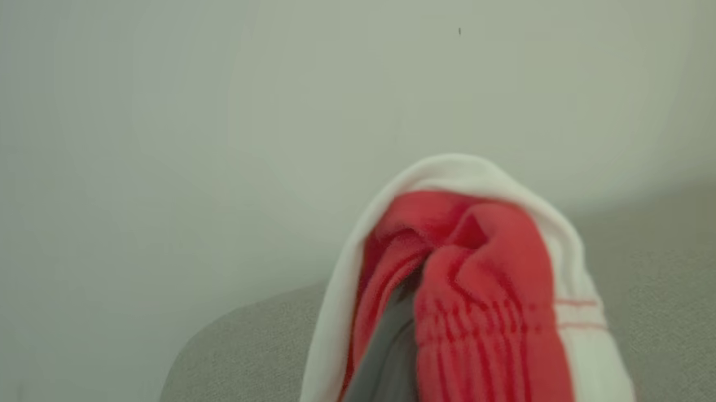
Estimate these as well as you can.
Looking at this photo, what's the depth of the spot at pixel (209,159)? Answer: 18.4 in
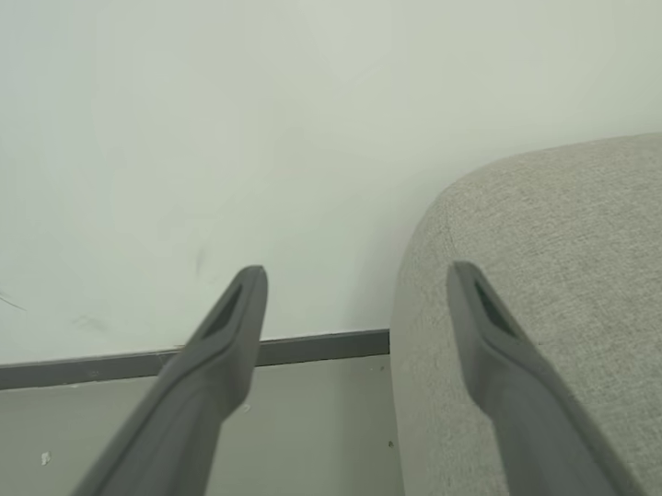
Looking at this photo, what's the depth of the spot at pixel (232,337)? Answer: 3.4 in
